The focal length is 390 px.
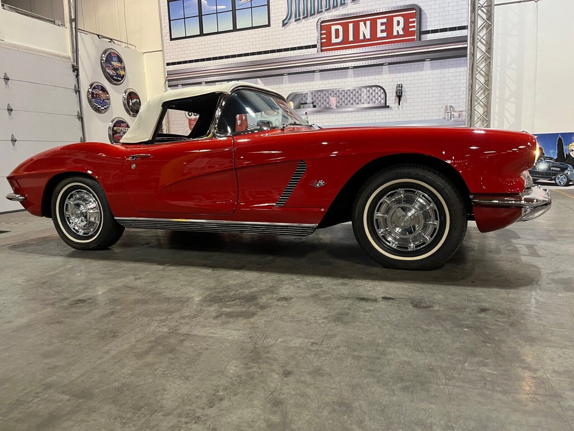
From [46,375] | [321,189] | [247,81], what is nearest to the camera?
[46,375]

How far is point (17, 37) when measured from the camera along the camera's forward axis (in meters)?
8.55

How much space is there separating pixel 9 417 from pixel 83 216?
269 cm

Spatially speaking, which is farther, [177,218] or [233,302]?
[177,218]

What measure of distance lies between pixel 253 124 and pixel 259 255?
3.55ft

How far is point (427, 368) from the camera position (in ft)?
4.94

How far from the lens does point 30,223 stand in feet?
19.6

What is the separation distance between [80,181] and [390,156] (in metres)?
2.76

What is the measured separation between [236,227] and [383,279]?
3.80ft

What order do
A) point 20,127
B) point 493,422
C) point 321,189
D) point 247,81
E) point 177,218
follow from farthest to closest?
point 247,81 → point 20,127 → point 177,218 → point 321,189 → point 493,422

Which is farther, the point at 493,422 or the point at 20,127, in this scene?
the point at 20,127

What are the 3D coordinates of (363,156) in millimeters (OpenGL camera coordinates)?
(508, 393, -2619)

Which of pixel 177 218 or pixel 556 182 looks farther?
pixel 556 182

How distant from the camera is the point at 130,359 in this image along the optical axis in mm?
1650

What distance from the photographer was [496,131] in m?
2.40

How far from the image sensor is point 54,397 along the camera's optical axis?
1.41 meters

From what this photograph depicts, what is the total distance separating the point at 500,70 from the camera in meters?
9.20

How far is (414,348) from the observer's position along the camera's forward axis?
1659mm

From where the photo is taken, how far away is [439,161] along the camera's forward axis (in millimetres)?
2598

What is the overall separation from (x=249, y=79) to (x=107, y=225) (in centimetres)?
822

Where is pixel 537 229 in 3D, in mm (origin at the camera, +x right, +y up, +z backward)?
(2638, -149, -4137)

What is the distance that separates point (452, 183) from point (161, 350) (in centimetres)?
200

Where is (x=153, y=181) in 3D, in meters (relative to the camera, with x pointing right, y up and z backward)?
(-1.10, 0.28, -3.23)
